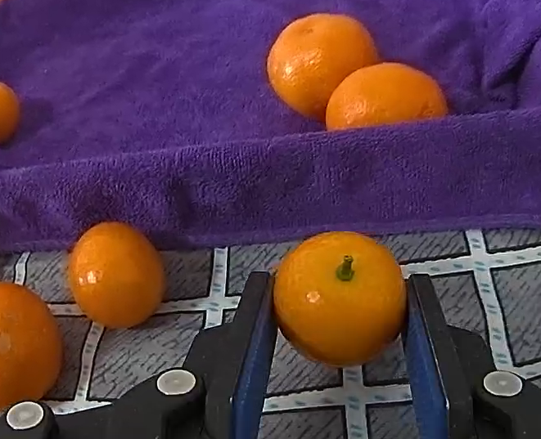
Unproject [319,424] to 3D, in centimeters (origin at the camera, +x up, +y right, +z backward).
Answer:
(-5.4, 1.1, -12.5)

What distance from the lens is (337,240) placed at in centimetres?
11.2

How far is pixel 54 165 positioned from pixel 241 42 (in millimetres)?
130

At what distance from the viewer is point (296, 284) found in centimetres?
10.8

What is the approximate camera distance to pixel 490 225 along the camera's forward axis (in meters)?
0.15

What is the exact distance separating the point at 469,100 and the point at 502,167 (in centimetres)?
5.1

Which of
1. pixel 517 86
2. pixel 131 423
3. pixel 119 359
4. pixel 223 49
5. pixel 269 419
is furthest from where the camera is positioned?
pixel 223 49

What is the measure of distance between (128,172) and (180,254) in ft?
0.12

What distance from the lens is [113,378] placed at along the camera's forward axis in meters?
0.15

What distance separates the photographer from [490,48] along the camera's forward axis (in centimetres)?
18.1

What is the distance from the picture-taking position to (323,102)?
0.18 metres

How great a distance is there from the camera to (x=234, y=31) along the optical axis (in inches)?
10.28

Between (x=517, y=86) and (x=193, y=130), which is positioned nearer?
(x=517, y=86)

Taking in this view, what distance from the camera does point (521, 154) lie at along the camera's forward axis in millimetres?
135

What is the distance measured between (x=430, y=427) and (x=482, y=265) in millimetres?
79

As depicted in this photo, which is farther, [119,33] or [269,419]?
[119,33]

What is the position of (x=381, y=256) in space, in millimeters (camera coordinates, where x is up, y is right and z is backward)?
(-8, 24, -109)

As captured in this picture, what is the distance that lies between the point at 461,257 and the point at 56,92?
230 mm

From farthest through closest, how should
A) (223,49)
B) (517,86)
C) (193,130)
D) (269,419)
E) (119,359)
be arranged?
(223,49)
(193,130)
(517,86)
(119,359)
(269,419)

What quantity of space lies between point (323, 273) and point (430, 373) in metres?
0.03

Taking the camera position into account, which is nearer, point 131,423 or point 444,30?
point 131,423

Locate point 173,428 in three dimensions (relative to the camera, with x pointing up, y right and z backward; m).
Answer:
(-0.034, -0.016, -0.076)

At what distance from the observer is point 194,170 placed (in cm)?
15.2
